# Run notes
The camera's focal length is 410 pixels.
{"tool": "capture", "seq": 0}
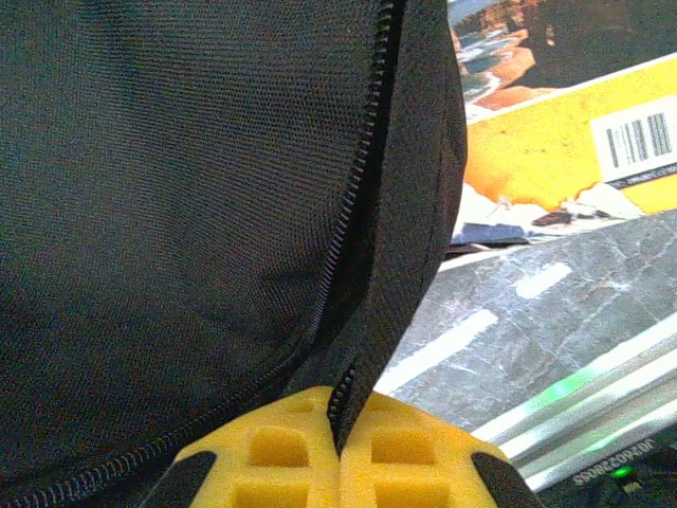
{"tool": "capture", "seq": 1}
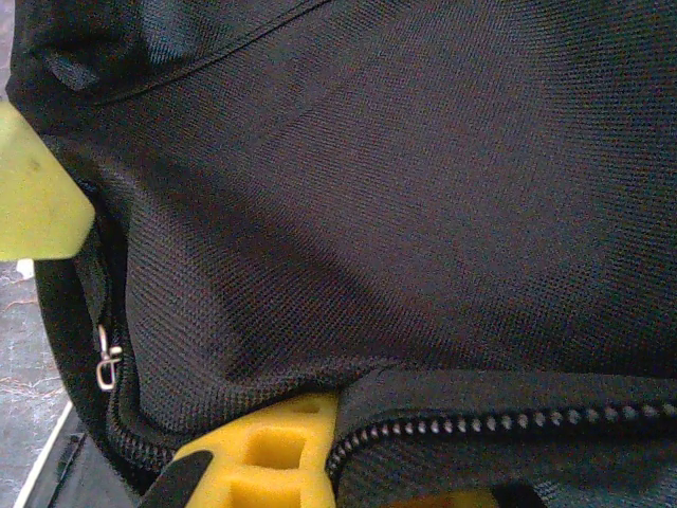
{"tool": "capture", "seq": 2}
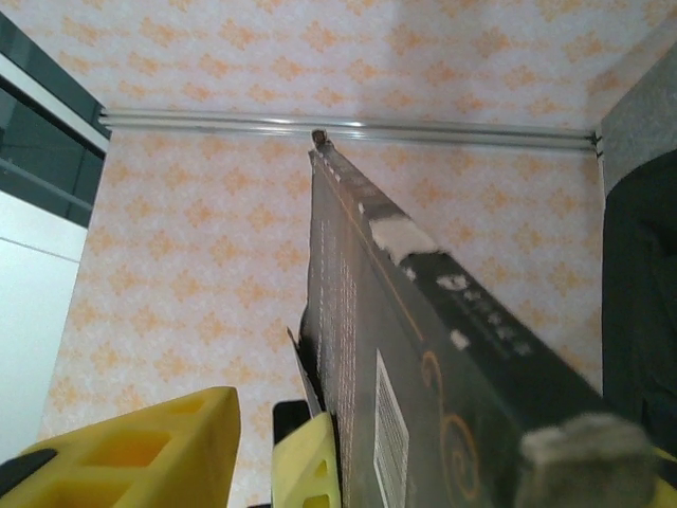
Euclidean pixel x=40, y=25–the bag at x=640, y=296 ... 870 mm
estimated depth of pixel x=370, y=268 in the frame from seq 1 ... 126 mm
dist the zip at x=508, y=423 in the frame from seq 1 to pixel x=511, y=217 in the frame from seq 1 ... 85 mm
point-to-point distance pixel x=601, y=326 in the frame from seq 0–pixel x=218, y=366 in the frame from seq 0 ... 185 mm
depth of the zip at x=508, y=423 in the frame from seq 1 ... 58 mm
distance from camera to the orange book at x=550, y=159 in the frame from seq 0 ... 186 mm
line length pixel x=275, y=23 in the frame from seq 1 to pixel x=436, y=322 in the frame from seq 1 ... 138 mm
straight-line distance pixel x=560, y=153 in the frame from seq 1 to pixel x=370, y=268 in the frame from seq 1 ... 72 mm
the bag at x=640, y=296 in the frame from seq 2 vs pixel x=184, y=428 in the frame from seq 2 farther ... The bag at x=640, y=296 in the frame from seq 2
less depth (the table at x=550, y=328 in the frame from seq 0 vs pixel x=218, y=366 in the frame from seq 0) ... Pixel x=218, y=366 in the frame from seq 0
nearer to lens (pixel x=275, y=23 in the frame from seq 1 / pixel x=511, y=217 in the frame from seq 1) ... Pixel x=511, y=217 in the frame from seq 1
